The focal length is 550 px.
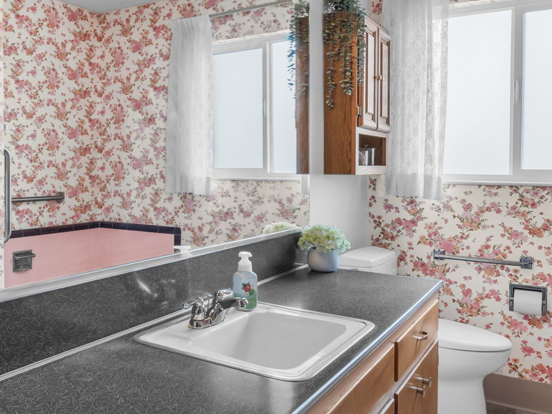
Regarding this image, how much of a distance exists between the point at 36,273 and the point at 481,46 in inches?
103

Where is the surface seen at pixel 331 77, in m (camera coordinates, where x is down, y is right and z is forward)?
(-0.58, 0.23, 2.47)

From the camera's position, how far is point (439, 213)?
3.08m

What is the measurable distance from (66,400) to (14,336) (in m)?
0.20

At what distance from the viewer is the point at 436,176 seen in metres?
2.94

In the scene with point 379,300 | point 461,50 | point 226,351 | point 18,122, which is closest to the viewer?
point 18,122

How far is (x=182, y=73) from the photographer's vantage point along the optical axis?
1.53m

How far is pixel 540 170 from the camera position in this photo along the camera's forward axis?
9.57ft

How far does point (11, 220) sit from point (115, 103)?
15.3 inches

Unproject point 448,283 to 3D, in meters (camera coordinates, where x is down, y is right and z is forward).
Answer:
(0.39, 0.89, 3.10)

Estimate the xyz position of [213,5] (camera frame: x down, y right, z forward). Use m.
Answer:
(-0.63, -0.20, 1.66)

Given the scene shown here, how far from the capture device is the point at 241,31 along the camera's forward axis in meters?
1.79

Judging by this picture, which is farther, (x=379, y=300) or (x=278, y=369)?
(x=379, y=300)

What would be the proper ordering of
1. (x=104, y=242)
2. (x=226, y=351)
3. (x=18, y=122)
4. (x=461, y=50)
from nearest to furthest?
1. (x=18, y=122)
2. (x=104, y=242)
3. (x=226, y=351)
4. (x=461, y=50)

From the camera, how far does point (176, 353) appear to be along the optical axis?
4.18 ft

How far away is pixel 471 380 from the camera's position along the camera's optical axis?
258 centimetres

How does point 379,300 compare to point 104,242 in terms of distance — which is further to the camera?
point 379,300

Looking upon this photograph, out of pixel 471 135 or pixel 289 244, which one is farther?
pixel 471 135

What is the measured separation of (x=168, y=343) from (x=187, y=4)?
0.94m

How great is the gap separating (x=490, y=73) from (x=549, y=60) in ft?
0.86

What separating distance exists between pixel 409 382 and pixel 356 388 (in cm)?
54

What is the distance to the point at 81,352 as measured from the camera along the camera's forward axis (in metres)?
1.24

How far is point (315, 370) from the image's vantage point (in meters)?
1.21
